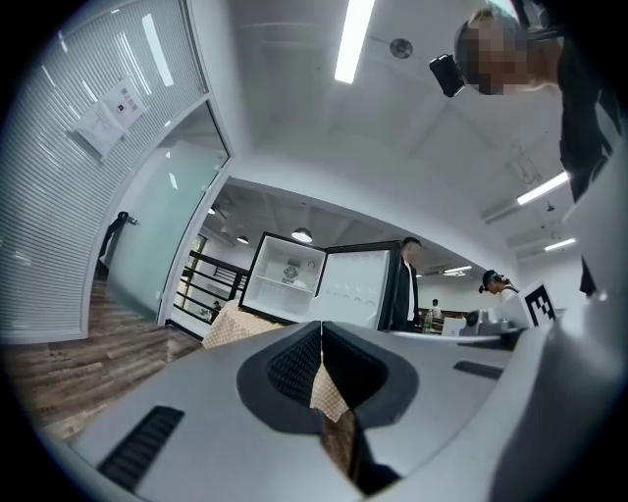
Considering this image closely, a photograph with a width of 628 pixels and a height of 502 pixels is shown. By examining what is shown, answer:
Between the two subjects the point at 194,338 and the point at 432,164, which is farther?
the point at 432,164

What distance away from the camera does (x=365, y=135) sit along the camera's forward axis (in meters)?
1.877

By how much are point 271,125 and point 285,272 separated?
255.9cm

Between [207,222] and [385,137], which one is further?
[207,222]

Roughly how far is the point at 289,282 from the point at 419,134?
2.614 m

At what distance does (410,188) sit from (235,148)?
2701 millimetres

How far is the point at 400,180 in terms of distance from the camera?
2076mm

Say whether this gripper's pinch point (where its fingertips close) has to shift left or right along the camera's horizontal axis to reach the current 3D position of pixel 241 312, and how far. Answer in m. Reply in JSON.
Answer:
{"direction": "left", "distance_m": 0.411}

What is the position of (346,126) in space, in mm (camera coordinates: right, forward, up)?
(458, 1813, 1852)

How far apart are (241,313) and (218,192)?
1733 mm

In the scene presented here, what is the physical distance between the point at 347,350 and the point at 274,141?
108.58 inches

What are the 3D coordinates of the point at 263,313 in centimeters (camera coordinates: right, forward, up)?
(-28.6, 74.4, -34.1)

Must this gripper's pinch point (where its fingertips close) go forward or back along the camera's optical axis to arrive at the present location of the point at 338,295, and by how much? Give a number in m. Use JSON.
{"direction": "forward", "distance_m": 0.524}

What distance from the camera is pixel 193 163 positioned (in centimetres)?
133.4

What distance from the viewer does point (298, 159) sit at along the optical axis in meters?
1.993

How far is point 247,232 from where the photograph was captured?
3.879 metres

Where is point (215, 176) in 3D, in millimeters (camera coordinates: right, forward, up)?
(-1334, 1625, 978)

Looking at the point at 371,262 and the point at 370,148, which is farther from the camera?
the point at 370,148

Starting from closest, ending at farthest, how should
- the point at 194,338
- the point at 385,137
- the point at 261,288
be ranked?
the point at 261,288, the point at 194,338, the point at 385,137

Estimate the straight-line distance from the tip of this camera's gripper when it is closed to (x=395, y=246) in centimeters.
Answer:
48.1

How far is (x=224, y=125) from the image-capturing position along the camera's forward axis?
123.6cm

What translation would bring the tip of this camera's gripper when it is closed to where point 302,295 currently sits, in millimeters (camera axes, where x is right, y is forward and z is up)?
(-99, 864, -252)

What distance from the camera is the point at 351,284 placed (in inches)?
23.42

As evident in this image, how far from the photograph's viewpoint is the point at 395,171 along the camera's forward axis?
82.26 inches

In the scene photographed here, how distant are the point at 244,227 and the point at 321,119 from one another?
3215 millimetres

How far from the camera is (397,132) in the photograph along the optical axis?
5.469 feet

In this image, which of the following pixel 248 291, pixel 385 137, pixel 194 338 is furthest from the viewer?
pixel 385 137
